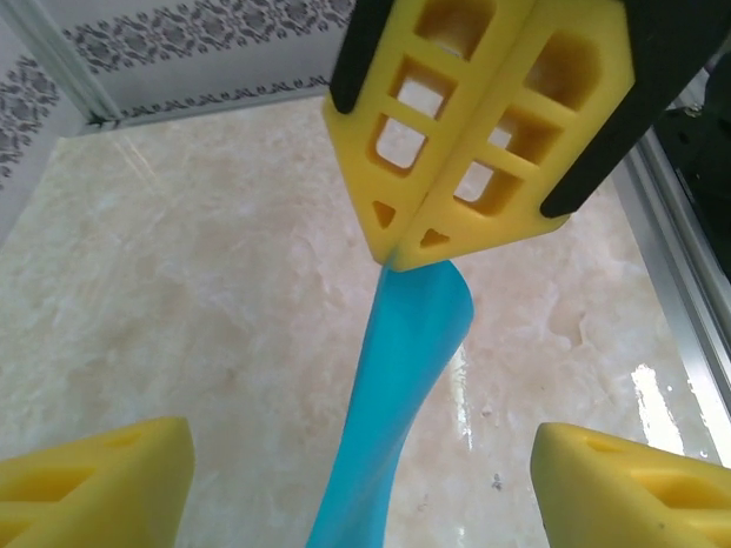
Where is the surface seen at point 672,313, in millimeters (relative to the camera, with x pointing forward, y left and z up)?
(364, -242, -31)

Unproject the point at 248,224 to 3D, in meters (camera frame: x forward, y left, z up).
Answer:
(0.500, 0.126, 0.054)

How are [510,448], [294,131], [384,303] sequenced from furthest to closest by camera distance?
[294,131]
[510,448]
[384,303]

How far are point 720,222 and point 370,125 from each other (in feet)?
1.42

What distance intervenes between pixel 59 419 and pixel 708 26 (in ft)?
1.64

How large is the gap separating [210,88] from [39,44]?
22.3 centimetres

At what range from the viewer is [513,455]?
0.33 m

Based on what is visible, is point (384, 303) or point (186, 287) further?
point (186, 287)

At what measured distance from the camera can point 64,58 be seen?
0.64 m

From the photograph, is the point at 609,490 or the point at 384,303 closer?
the point at 609,490

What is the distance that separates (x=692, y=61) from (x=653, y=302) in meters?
0.36

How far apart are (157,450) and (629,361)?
1.179 feet

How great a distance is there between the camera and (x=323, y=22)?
61.3cm

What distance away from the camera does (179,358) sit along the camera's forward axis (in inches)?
16.60

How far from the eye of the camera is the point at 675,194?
0.41 m

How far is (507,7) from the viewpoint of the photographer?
0.07 meters

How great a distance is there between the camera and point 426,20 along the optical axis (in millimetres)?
71

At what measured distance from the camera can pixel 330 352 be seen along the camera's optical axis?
1.308 ft

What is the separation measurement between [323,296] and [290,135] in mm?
244

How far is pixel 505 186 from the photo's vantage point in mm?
84

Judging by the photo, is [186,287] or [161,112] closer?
[186,287]

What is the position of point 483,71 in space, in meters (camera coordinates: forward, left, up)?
(0.071, -0.018, 0.031)

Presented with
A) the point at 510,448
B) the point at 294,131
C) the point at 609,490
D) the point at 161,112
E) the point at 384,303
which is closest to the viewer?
the point at 609,490
